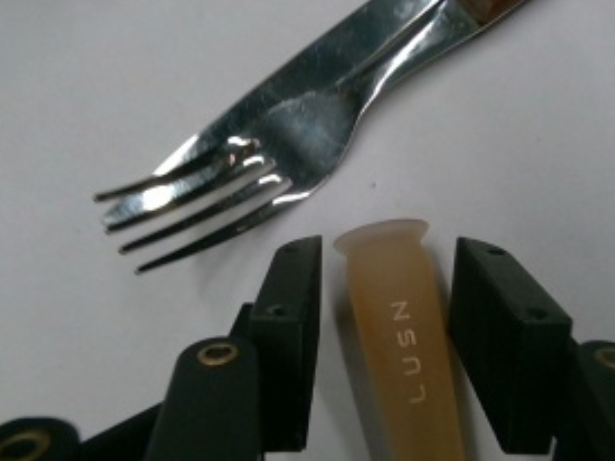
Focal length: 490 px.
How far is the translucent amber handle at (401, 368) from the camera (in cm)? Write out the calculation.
Actual span ~ 1.4 cm
Endpoints: (371, 375), (450, 359)
Span in pixels = sqrt((450 - 371)**2 + (375 - 359)**2) = 81 px
Depth = focal length * actual span / span in pixels = 490 * 1.4 / 81 = 8.5 cm
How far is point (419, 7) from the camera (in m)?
0.128
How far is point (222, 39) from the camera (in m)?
0.137
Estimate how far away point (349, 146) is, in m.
0.124
